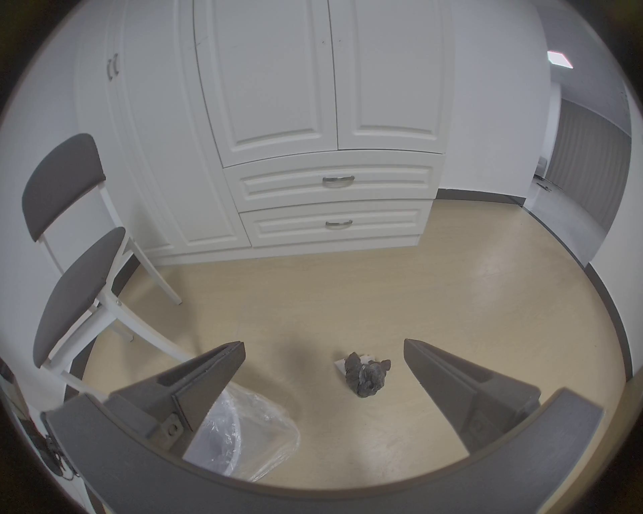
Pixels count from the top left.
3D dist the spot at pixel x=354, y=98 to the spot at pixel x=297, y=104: 171 mm
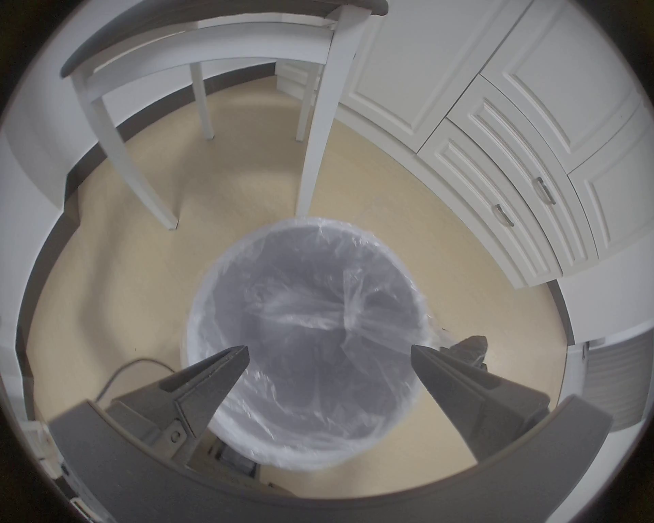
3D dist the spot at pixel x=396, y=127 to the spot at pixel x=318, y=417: 811 mm
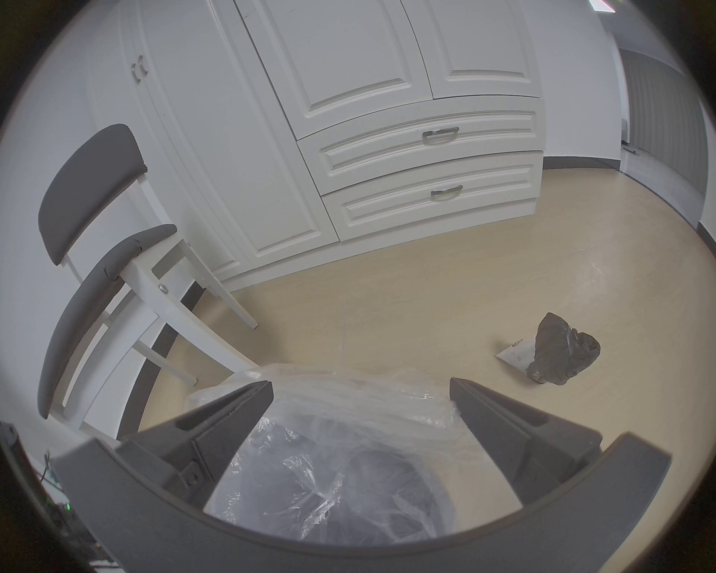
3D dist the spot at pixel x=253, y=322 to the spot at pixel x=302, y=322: 203 mm
